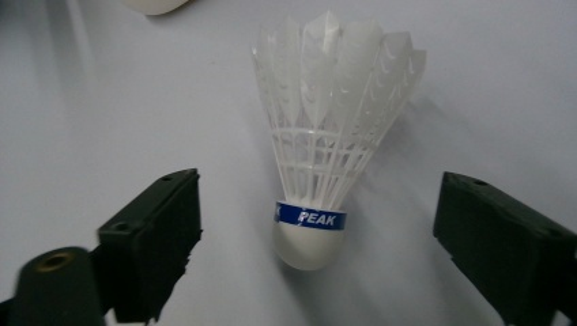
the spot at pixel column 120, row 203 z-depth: 15.5cm
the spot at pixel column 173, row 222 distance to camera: 7.5cm
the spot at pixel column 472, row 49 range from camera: 13.1cm
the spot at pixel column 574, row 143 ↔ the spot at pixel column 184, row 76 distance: 18.6cm
